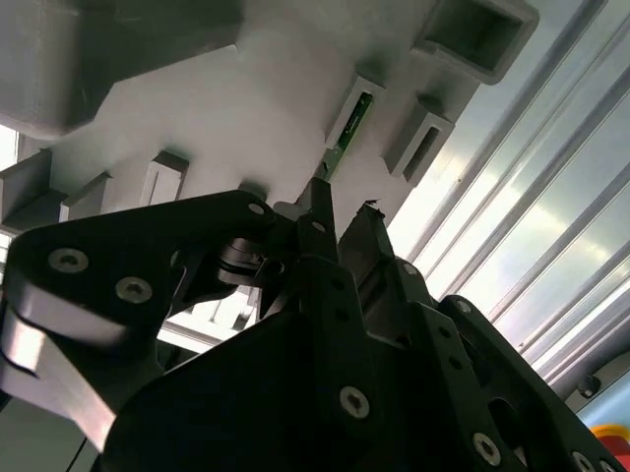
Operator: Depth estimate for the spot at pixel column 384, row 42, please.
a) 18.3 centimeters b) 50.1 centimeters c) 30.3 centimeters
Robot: a) 18.3 centimeters
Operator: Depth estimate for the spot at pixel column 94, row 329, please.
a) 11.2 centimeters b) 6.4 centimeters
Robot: b) 6.4 centimeters
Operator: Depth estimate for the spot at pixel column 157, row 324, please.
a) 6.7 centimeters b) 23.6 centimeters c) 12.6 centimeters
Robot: a) 6.7 centimeters
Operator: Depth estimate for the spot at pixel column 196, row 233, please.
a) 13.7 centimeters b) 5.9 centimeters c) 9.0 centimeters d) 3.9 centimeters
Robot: c) 9.0 centimeters
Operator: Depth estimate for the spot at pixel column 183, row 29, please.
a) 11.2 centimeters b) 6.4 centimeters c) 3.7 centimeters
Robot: a) 11.2 centimeters
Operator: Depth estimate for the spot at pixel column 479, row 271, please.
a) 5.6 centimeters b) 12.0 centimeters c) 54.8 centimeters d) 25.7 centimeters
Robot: d) 25.7 centimeters
